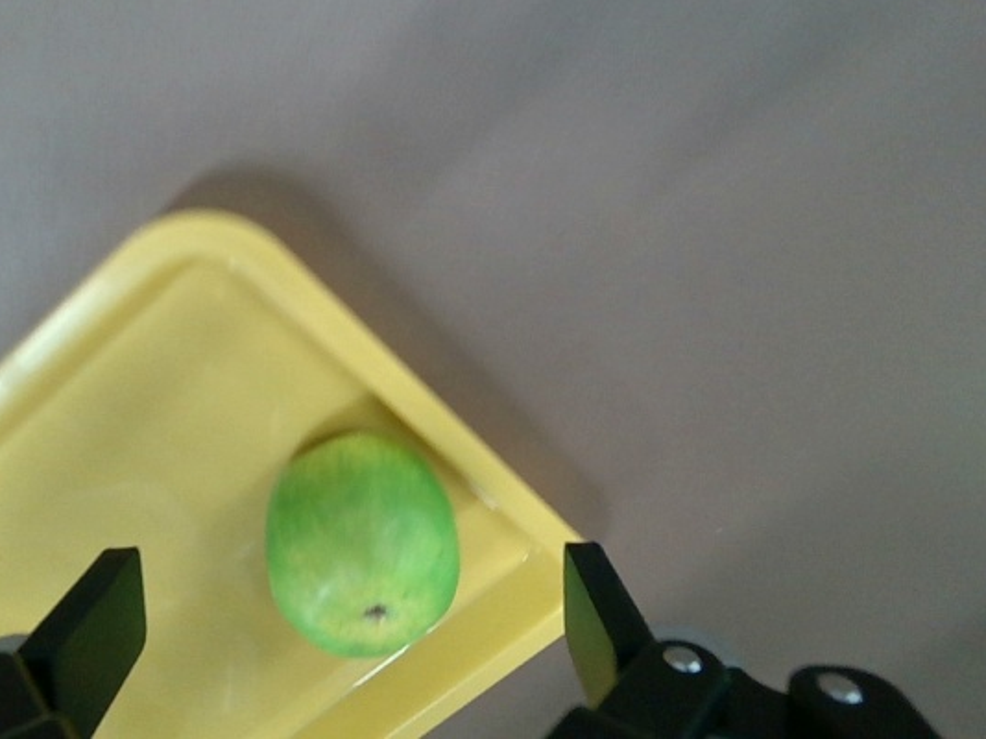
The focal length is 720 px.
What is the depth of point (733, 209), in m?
0.298
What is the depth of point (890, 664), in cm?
42.9
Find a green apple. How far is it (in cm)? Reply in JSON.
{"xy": [362, 536], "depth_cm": 25.6}
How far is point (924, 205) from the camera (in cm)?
31.0
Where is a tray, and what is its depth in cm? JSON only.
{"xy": [144, 420], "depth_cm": 29.3}
